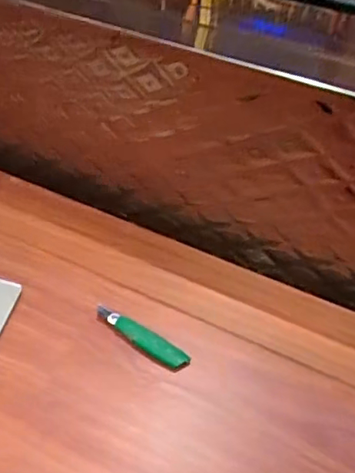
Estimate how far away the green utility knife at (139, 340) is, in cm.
94.5
